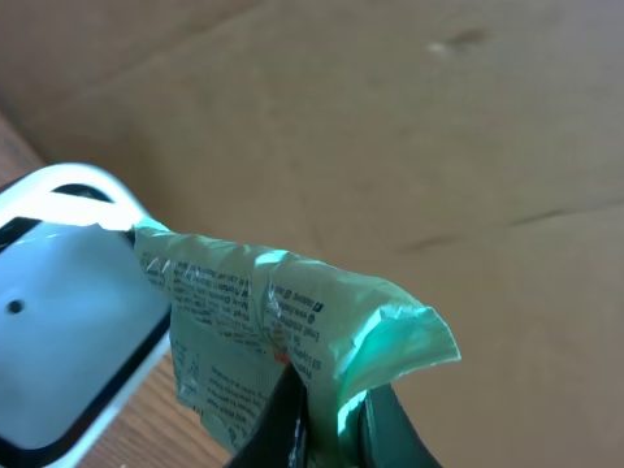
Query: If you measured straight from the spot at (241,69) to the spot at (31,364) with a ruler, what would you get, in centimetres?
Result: The estimated distance from the spot at (31,364) to the spot at (241,69) is 14.5 cm.
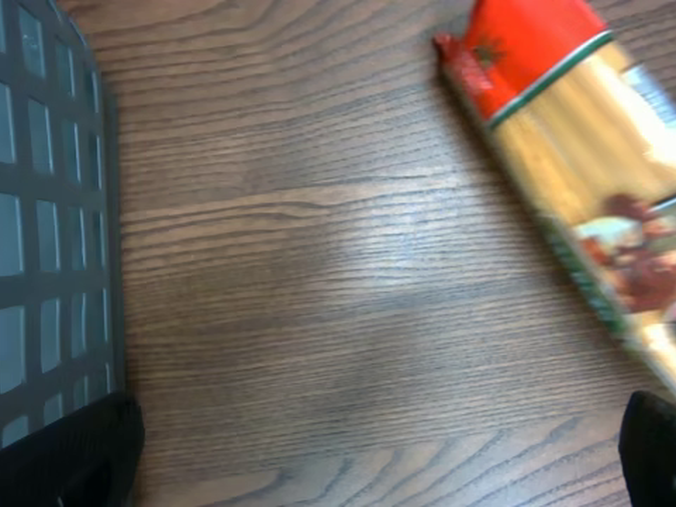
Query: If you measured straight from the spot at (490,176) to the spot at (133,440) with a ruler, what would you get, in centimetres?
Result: The estimated distance from the spot at (133,440) to the spot at (490,176) is 23.4 cm.
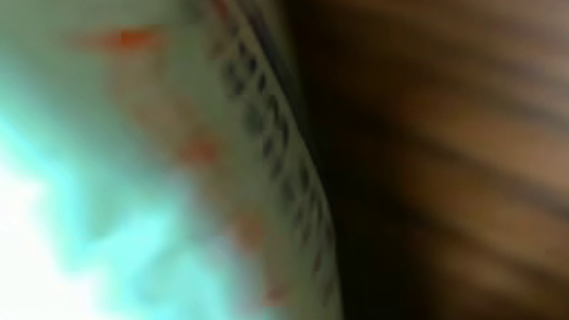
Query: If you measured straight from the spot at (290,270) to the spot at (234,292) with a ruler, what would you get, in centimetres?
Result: The estimated distance from the spot at (234,292) to the spot at (290,270) is 0.7 cm.
